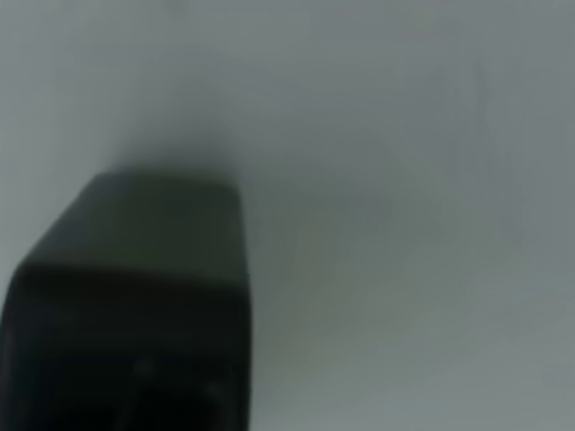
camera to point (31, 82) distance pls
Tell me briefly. In camera coordinates, point (31, 82) has a depth of 24.9 centimetres.
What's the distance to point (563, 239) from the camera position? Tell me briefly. In this image, the depth of point (563, 239) is roughly 26.4 centimetres.
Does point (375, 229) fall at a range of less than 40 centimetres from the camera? Yes.
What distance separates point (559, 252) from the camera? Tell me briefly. Looking through the camera, point (559, 252) is about 26.5 centimetres away.
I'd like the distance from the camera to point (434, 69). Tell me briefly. The distance between the lens and point (434, 69) is 25.6 centimetres.
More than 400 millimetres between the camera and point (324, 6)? No.
